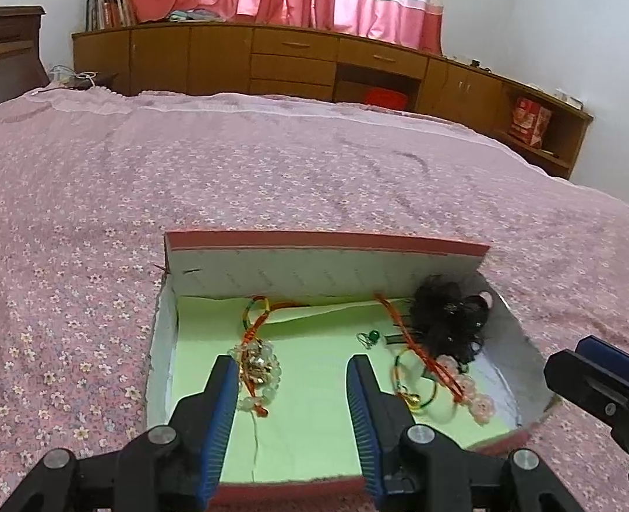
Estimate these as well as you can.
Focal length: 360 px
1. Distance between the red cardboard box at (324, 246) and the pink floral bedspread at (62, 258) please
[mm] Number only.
273
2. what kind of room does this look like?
It looks like a bedroom, with low wooden cabinets along the back.
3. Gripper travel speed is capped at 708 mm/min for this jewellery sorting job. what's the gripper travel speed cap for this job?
708 mm/min
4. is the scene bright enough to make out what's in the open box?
Yes, the light is good enough to see the items inside clearly.
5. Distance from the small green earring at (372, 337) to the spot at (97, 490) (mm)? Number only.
255
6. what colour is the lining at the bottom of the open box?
The lining is light green.
